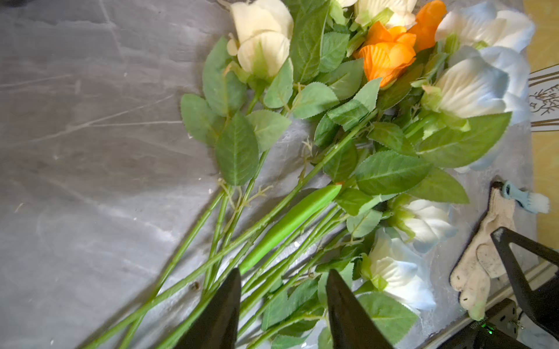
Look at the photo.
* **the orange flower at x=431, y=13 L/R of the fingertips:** right
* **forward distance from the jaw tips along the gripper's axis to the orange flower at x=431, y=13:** 20.2 cm
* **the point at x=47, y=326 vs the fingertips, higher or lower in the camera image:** lower
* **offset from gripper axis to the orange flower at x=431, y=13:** right 16.7 cm; up 13.5 cm
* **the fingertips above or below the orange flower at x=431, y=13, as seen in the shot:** below
